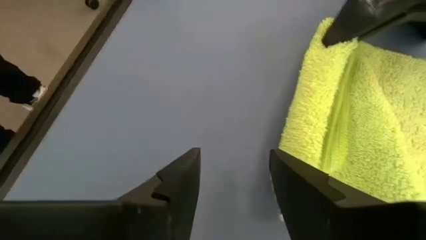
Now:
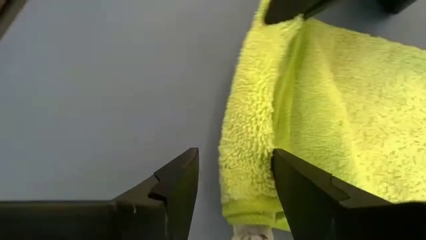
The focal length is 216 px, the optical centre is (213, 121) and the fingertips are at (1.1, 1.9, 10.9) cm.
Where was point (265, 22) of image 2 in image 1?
[323, 42]
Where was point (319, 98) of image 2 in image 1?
[372, 108]
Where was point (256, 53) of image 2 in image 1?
[318, 68]
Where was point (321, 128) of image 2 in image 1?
[375, 133]
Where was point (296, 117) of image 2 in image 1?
[351, 123]
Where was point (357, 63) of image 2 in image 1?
[401, 80]
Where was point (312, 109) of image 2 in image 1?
[365, 117]
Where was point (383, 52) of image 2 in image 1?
[424, 71]
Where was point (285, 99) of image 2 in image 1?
[342, 107]
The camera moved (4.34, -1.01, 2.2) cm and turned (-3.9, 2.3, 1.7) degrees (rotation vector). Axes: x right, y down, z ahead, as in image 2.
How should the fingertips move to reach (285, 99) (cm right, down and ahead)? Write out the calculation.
Same point in image 1: (342, 107)
Lens distortion: small
Corrected for the turn = (342, 107) rotated by (3.9, -2.3, -1.7) degrees = (331, 89)
Shift in x = 331 − 285 = 46 px
Pixels from centre = 331 − 213 = 118 px
Depth = (focal length × move right − pixels from centre × move ahead) / shift = (216 × 4.34 − 118 × 2.2) / 46 = (937.44 − 259.6) / 46 = 677.84 / 46 = 14.7 cm
Right of the camera = (x − centre x) × depth / focal length = (285 − 213) × 14.7 / 216 = 4.9 cm
Down from the camera = (y − centre y) × depth / focal length = (99 − 121) × 14.7 / 216 = -1.5 cm
Offset = (right, down, depth) − fingertips = (4.9, -1.5, 14.7) − (1.1, 1.9, 10.9) = (3.8, -3.4, 3.8) cm
Between the fingers? no
